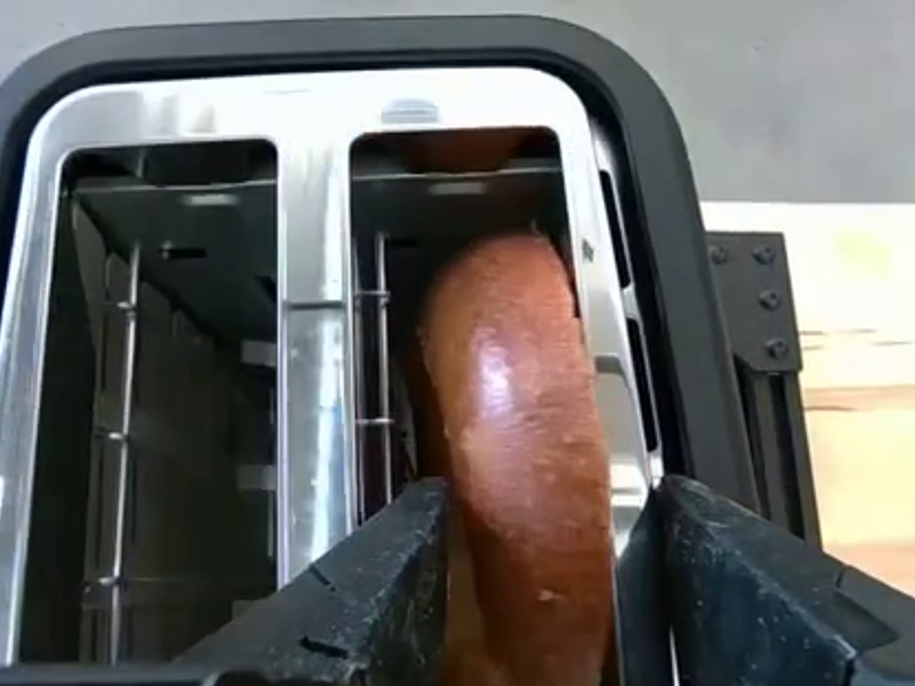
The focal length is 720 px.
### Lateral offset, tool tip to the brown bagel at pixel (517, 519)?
Around 8 mm to the left.

